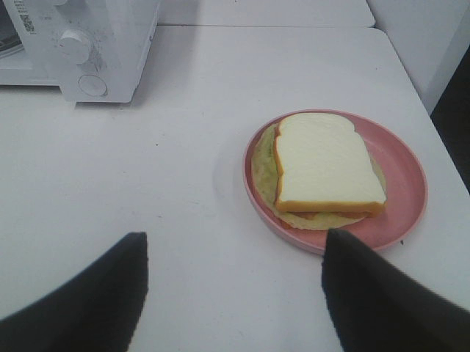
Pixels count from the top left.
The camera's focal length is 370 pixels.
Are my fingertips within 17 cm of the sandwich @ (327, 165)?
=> no
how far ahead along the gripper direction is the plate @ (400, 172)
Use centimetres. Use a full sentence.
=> Looking down the gripper's axis, the fingertips are behind the plate @ (400, 172) by 30.7 cm.
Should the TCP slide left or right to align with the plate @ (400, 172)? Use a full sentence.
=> For alignment with the plate @ (400, 172), the direction of travel is right.
